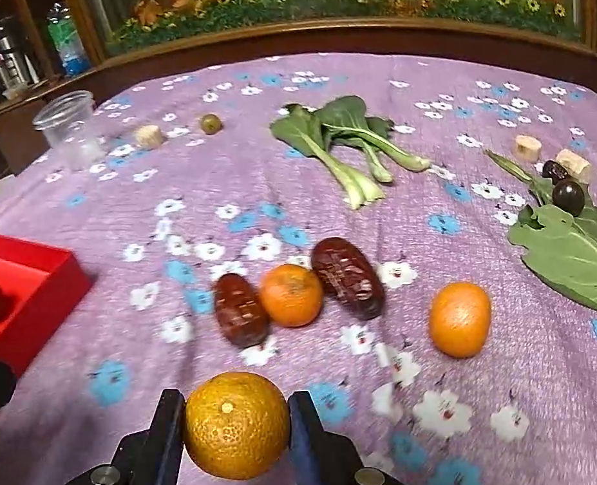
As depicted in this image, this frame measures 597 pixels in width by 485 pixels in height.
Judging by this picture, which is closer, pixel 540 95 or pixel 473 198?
pixel 473 198

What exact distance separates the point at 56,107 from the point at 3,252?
0.21 m

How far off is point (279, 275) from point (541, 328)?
0.15 meters

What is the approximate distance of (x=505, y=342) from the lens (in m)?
0.19

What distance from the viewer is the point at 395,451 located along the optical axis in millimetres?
150

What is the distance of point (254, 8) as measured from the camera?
1177 millimetres

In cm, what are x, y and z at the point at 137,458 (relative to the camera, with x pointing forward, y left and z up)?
(7.5, 3.6, -4.9)

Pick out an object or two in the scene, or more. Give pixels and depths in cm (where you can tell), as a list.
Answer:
- small green fruit [210, 123]: 42.5 cm
- clear plastic jar [67, 118]
- green leaf [585, 254]

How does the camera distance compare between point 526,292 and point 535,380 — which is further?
point 526,292

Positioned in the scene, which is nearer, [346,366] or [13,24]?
[346,366]

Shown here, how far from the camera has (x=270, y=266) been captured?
0.795 ft

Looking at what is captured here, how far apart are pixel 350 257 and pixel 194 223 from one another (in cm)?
14.1

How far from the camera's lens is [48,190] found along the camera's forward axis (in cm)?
39.5

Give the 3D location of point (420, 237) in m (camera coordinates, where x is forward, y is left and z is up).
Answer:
(0.252, -0.081, 0.005)

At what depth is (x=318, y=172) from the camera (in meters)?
0.33

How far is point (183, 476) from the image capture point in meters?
0.15

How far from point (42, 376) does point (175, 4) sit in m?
1.37

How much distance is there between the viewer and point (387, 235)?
0.854ft
